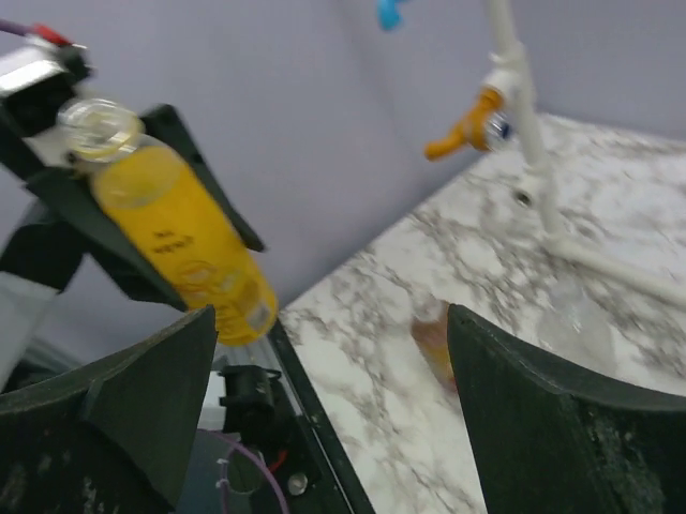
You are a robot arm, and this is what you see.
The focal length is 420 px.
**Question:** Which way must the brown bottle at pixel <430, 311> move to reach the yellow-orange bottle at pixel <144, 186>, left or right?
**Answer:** left

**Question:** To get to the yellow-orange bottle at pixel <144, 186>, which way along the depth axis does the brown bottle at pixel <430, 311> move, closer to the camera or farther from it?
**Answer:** closer

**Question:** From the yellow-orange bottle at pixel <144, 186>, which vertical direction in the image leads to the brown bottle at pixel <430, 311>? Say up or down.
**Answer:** down

